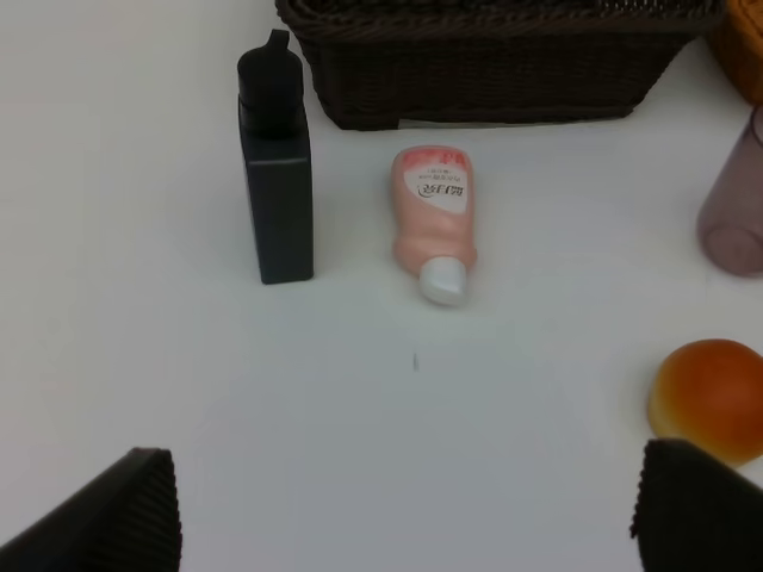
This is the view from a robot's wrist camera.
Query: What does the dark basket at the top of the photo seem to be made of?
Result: It seems to be made of woven wicker or a rattan-like material.
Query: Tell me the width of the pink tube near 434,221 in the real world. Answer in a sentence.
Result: I'd say 4.7 centimetres.
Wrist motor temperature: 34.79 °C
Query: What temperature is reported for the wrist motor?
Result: 34.79 °C
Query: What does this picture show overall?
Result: A gripper's dark fingers reach over a white surface holding a pink bottle, a black box-like object, a dark basket, a bun-like item and a purplish cup-like object.
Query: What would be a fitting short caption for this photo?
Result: Assorted items on a white tabletop
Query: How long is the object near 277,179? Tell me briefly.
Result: About 14.1 centimetres.
